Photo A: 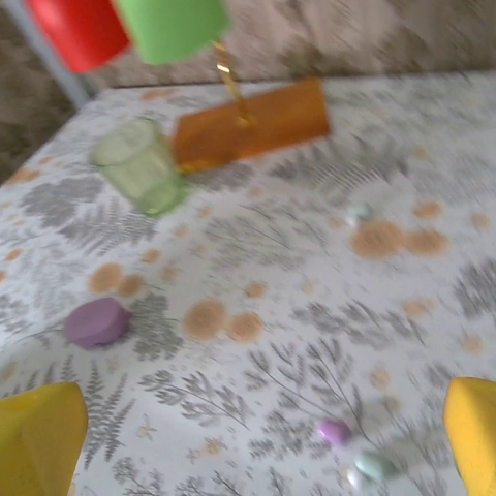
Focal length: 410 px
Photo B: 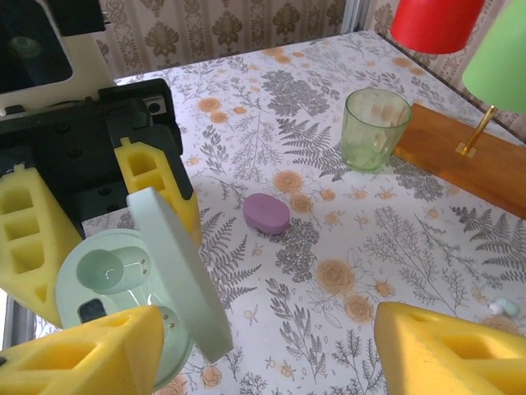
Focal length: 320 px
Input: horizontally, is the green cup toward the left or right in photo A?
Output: left
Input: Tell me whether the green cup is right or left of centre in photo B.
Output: right
